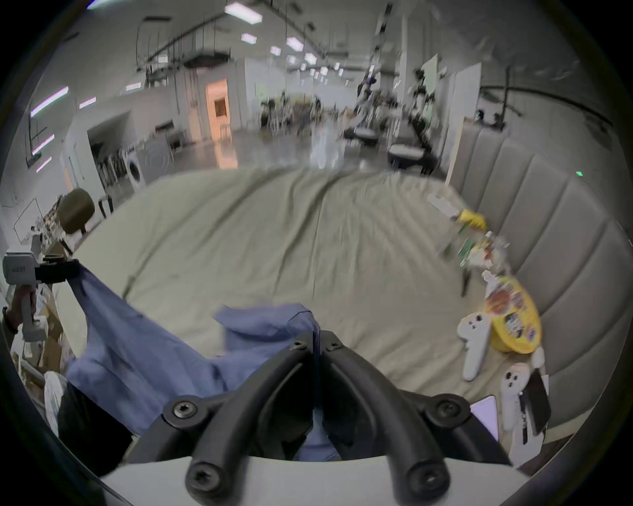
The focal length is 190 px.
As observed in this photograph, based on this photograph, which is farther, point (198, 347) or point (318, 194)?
point (318, 194)

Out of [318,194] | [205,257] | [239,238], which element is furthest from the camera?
[318,194]

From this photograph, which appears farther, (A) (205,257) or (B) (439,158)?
(B) (439,158)

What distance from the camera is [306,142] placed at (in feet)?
12.394

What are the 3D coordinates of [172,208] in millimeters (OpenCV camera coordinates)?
(-607, -189, 622)

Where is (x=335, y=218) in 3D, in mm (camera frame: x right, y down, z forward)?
(54, -99, 528)

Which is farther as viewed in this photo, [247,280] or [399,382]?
[247,280]

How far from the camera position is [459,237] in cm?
46.5

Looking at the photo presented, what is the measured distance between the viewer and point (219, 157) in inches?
131.40

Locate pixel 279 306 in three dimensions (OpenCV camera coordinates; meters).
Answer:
(-0.068, 0.098, 0.330)

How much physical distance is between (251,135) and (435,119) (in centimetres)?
530.2

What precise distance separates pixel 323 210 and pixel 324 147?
11.335ft

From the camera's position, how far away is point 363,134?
10.160 ft

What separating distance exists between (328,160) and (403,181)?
2229 mm

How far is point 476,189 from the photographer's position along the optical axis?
0.537 m

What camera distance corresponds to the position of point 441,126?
2.287m

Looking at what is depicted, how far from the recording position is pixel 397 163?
223.3 centimetres

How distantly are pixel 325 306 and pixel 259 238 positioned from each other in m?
0.252

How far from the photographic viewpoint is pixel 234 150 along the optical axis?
368.4 cm

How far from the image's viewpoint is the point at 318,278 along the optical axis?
0.376 meters

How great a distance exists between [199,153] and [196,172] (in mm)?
4426

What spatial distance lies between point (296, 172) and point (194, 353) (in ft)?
2.595

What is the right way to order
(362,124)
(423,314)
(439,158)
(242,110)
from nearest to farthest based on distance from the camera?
1. (423,314)
2. (439,158)
3. (362,124)
4. (242,110)
